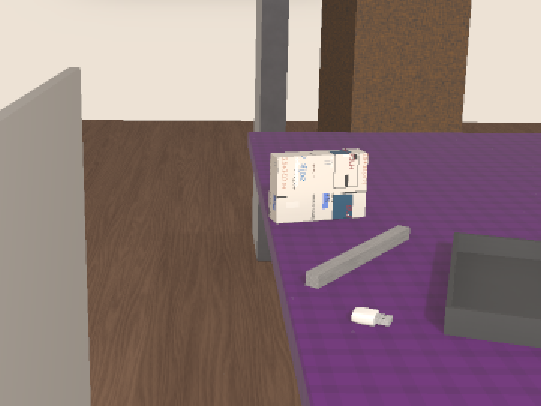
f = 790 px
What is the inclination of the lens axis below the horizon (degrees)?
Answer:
16 deg.
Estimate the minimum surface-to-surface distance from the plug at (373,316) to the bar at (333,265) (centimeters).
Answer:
6.3 cm.
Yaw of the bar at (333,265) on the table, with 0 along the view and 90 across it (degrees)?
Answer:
35 deg.
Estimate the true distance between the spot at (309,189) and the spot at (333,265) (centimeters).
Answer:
18.0 cm.
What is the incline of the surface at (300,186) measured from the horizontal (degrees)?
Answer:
90 deg.
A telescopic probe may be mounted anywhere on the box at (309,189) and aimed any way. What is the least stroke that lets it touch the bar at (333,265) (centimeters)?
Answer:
7.3 cm.
